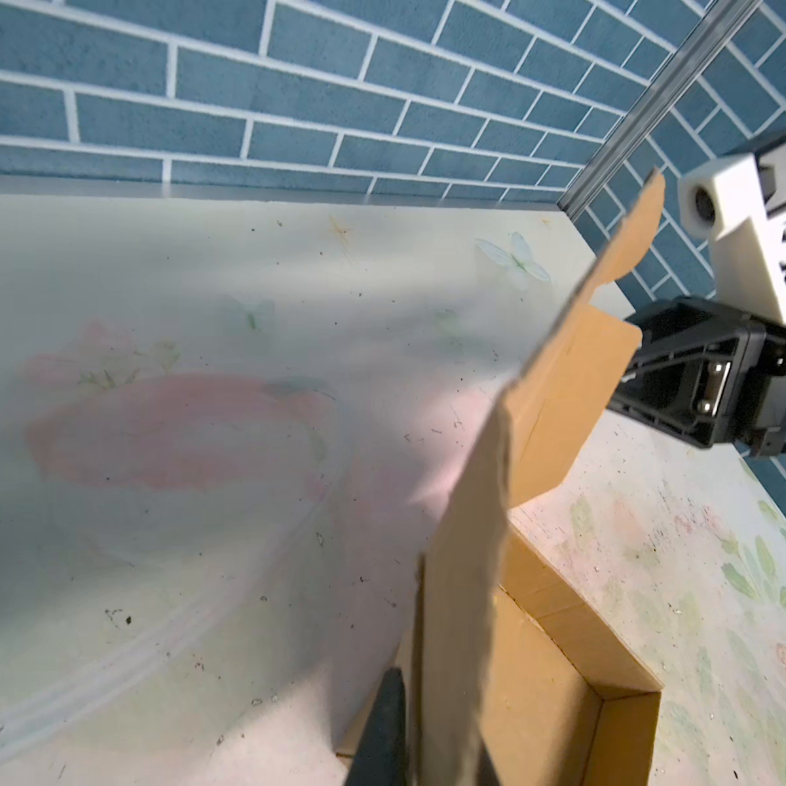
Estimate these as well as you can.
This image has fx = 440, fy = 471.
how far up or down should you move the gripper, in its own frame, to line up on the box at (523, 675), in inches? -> Down by 7.5 in.
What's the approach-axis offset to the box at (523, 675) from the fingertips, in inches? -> Roughly 5.5 in.
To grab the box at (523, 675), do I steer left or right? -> Right.
